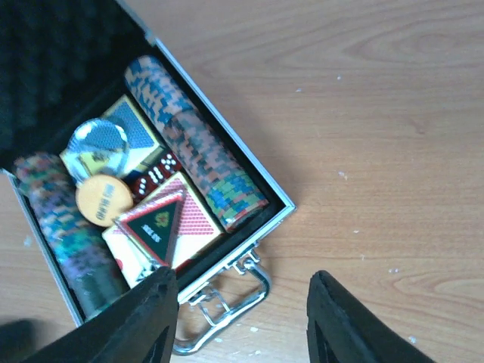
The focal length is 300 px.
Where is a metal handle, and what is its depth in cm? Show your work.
Position in the image: (182, 347)
Endpoints: (207, 293), (230, 324)
Apparent size = sqrt((230 - 207)**2 + (324 - 293)**2) = 39 px
Actual size ~ 3.1 cm
Distance = focal length * actual size / apparent size = 300 * 3.1 / 39 = 23.8 cm
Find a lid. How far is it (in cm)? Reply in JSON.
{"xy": [57, 43], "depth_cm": 23.7}
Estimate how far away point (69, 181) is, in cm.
28.1
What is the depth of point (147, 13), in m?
0.326
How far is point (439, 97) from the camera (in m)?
0.231
